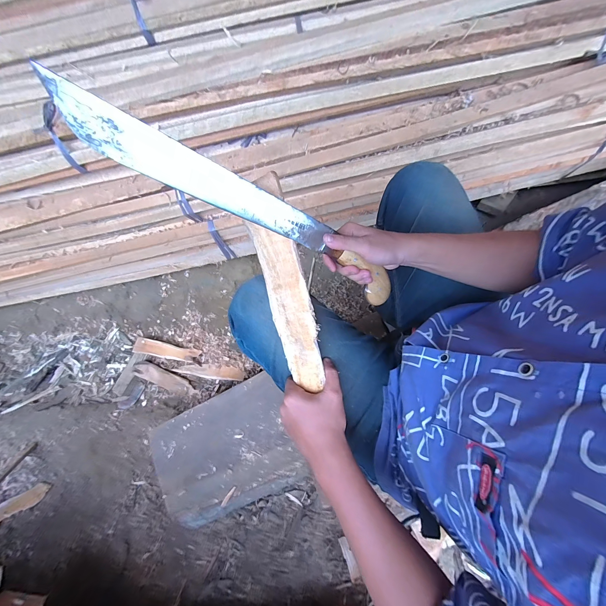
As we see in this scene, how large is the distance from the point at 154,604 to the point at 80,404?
66.8 cm

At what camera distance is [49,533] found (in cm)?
83.3

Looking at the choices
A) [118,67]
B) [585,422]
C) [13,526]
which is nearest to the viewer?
[585,422]

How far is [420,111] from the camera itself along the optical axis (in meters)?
0.618

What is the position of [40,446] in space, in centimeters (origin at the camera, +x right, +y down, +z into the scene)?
(-93.0, 50.9, 92.2)

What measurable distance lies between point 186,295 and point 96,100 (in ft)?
2.728

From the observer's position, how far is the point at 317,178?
669mm

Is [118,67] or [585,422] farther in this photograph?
[118,67]

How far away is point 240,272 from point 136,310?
445 mm

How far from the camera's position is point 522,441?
19.2cm

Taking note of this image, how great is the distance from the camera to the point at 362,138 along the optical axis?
0.634 meters

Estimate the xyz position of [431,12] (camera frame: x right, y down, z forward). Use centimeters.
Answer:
(26.3, -59.3, 53.1)

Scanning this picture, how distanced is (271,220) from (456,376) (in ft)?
0.920

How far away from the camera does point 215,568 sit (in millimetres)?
759

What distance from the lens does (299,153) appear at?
656 millimetres

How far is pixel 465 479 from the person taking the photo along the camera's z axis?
227 mm

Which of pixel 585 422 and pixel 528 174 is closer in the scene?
pixel 585 422

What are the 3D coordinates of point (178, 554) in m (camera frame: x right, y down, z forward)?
(-0.377, 0.759, 0.787)

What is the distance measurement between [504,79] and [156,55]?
83.9 centimetres

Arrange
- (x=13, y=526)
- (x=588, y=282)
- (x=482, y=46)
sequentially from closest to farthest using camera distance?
(x=588, y=282), (x=482, y=46), (x=13, y=526)

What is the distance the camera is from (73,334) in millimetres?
1059

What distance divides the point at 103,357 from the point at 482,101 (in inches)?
57.23

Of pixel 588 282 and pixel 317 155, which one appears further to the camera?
pixel 317 155
